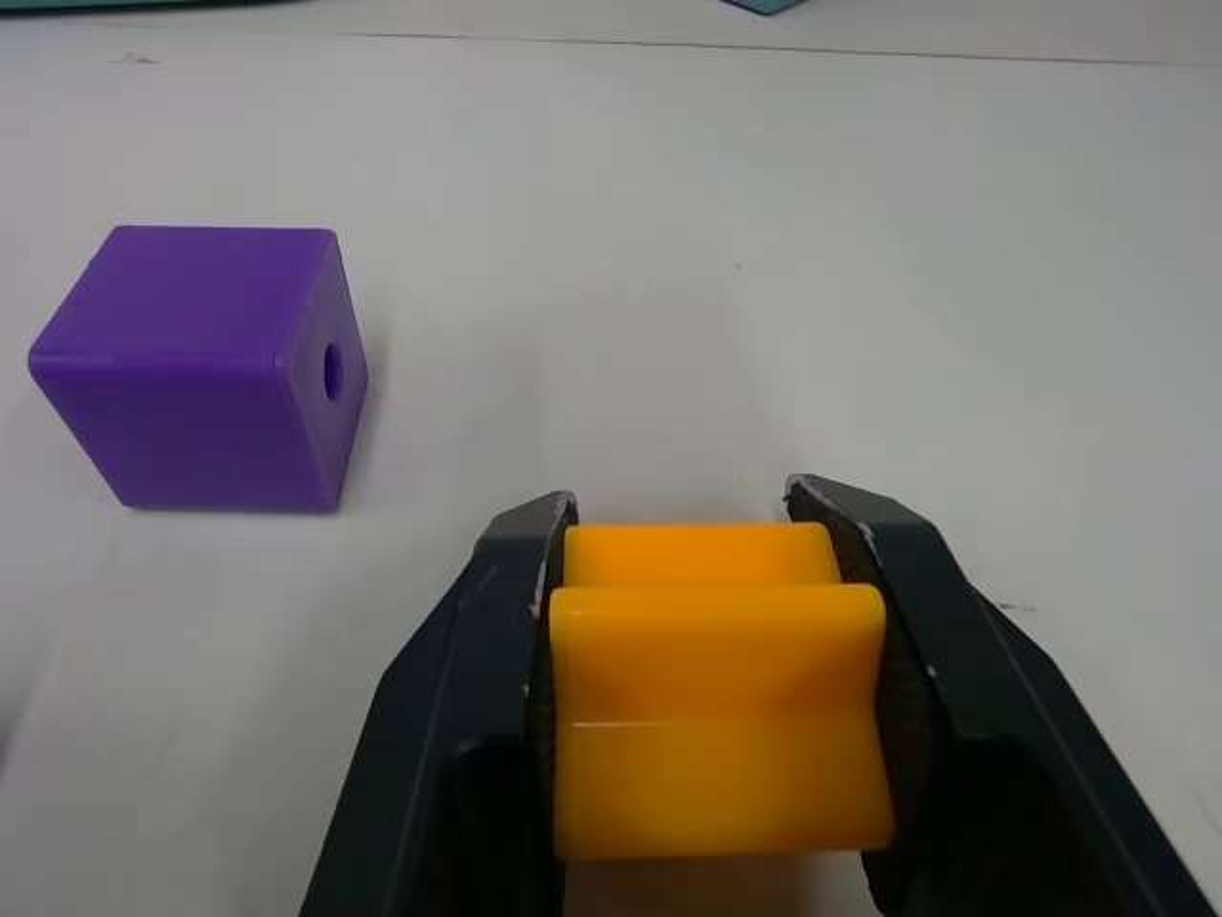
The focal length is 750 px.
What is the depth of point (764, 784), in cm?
6.6
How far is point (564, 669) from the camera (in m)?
0.07
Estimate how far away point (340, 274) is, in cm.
11.5
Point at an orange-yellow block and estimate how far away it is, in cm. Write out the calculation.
Location: (716, 705)
Edges: (716, 525), (725, 855)
Span in pixels = sqrt((725 - 716)^2 + (855 - 525)^2) = 330 px
Physical span: about 3.3 cm
Depth = focal length * physical span / span in pixels = 750 * 3.3 / 330 = 7.5 cm
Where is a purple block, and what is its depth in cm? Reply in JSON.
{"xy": [191, 392], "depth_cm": 9.5}
